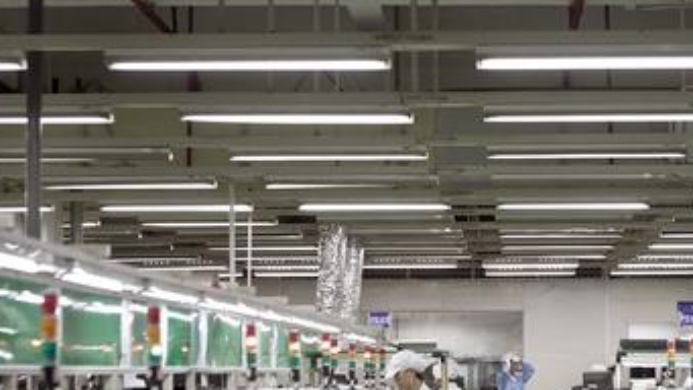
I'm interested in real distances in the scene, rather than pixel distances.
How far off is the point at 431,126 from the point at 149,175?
7.97 ft

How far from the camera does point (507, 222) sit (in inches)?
710

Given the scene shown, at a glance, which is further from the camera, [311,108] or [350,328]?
[350,328]

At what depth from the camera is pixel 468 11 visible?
13.1 meters

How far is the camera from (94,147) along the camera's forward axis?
39.2 ft

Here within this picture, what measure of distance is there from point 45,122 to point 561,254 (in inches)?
495

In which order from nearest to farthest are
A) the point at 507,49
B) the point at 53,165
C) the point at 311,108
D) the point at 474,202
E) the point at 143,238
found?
the point at 507,49 → the point at 311,108 → the point at 53,165 → the point at 474,202 → the point at 143,238

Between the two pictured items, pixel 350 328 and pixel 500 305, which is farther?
pixel 500 305

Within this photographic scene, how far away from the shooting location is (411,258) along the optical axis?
23.5 meters

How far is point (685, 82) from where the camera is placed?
481 inches

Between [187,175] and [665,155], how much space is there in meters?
3.83

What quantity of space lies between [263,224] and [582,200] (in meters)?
4.77

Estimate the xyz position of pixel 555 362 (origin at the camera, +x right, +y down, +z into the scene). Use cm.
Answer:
(359, 288, 2697)

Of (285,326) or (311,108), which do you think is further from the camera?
(285,326)

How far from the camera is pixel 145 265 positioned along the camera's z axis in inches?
861

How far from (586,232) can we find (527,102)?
9631 mm

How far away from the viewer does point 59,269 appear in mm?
6562

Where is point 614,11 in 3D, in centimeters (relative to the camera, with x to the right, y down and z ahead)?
(219, -150, 1288)

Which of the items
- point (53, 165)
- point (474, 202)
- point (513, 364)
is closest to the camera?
point (53, 165)

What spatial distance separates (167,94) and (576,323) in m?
17.9

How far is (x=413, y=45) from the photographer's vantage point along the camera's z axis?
26.4ft

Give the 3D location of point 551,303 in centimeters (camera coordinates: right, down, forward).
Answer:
(354, 187, 2715)

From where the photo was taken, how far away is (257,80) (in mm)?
13878
